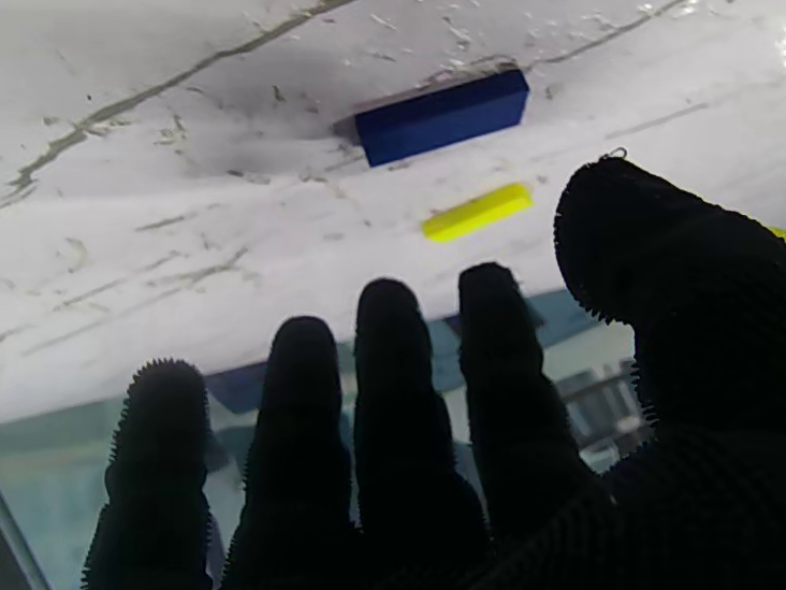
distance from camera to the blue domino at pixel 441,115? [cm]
About 14.4 cm
